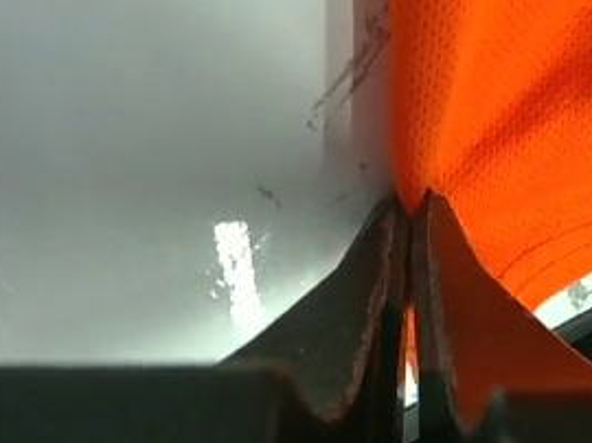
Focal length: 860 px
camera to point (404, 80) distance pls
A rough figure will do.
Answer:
approximately 13 cm
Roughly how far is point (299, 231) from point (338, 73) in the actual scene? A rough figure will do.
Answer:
approximately 3 cm
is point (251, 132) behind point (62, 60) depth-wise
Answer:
yes
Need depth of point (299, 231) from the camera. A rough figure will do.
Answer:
approximately 14 cm
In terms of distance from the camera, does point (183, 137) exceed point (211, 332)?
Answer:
no
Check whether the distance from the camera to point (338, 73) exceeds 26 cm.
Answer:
no
